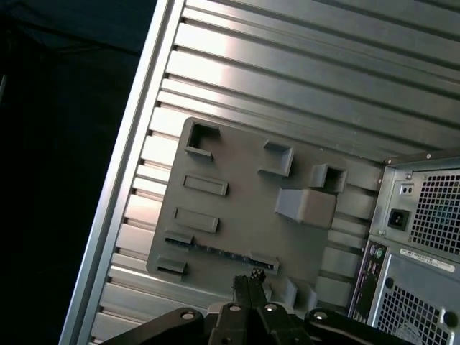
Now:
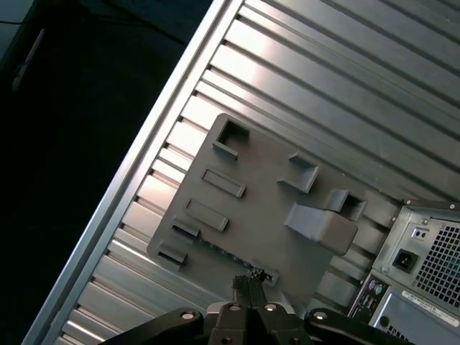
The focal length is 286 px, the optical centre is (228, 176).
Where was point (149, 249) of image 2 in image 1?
[148, 266]
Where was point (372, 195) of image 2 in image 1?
[354, 163]
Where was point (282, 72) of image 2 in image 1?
[238, 64]
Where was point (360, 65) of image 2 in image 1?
[312, 38]
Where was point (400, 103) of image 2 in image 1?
[360, 66]
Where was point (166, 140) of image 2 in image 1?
[140, 156]
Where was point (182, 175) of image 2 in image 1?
[164, 186]
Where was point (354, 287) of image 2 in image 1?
[357, 256]
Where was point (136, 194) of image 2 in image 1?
[124, 215]
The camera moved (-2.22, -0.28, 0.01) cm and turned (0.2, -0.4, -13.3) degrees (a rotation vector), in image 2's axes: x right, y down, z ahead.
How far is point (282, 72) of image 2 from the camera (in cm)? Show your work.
In image 1: (238, 64)
Lens distortion: small
Corrected for the turn = (238, 64) rotated by (-0.2, 0.4, 13.3) degrees = (265, 71)
Parallax in x = 265 - 282 = -17 px
Pixels from centre = 265 - 228 = 37 px
Depth = (focal length * move right - pixels from centre * move ahead) / parallax = (286 * (-2.22) - 37 * 0.01) / (-17) = (-634.92 - 0.37) / (-17) = -635.29 / (-17) = 37.4 cm
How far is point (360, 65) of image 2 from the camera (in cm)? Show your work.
In image 1: (312, 38)
Lens distortion: small
Corrected for the turn = (312, 38) rotated by (-0.2, 0.4, 13.3) degrees = (343, 62)
Parallax in x = 343 - 360 = -17 px
Pixels from centre = 343 - 228 = 115 px
Depth = (focal length * move right - pixels from centre * move ahead) / parallax = (286 * (-2.22) - 115 * 0.01) / (-17) = (-634.92 - 1.15) / (-17) = -636.07 / (-17) = 37.4 cm
